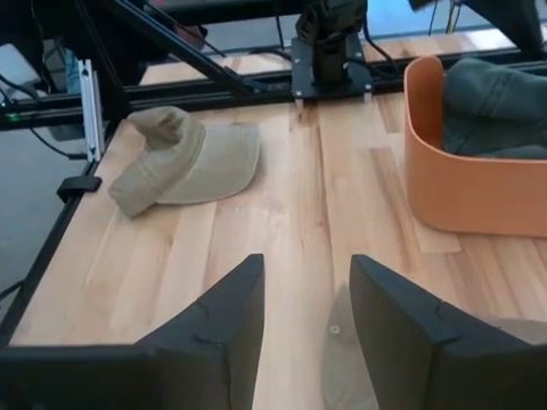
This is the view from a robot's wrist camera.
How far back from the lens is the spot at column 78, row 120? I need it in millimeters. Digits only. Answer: 641
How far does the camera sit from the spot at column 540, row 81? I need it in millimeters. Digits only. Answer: 357
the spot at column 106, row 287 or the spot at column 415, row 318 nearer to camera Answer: spot at column 415, row 318
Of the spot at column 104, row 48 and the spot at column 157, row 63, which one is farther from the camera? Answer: spot at column 157, row 63
